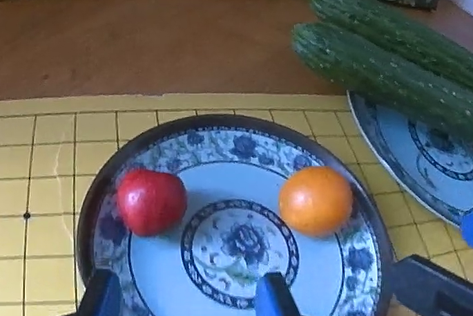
Q: After flipping this image so top swaps with bottom, is the glossy red fruit at pixel (152,200) on the left or right?
A: left
Q: After a 90-degree clockwise rotation of the image, is the glossy red fruit at pixel (152,200) positioned above or below the smooth orange at pixel (315,200)?
A: above
